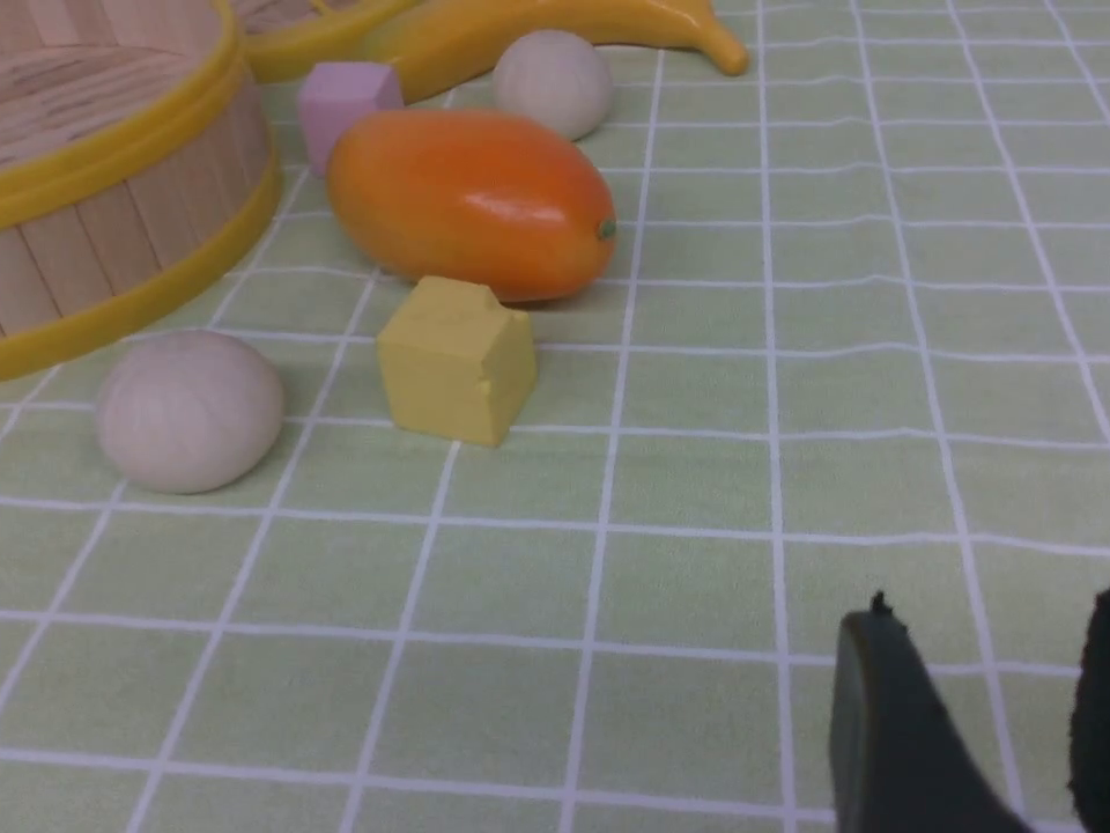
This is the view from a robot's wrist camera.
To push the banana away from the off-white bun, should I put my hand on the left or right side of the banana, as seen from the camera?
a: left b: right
a
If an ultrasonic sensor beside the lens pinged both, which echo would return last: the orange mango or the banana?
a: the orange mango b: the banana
b
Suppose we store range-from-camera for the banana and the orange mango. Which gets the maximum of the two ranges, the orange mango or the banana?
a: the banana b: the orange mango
a
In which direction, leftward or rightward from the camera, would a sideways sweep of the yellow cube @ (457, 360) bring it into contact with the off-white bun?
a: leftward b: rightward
a
